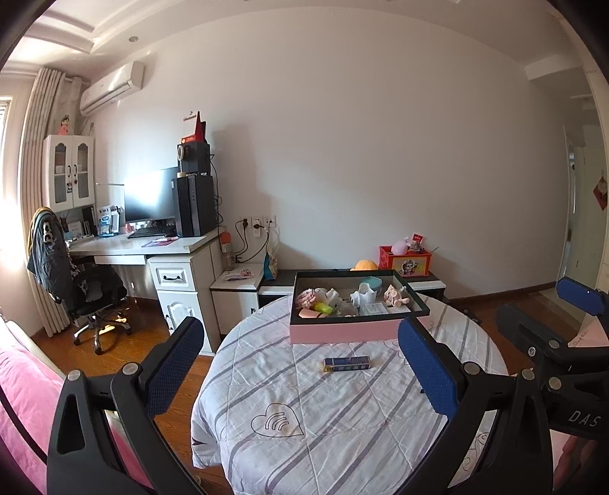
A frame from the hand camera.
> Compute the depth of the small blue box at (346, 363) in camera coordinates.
About 13.9 inches
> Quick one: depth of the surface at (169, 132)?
About 58.0 inches
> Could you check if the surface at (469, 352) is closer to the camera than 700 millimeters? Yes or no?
Yes
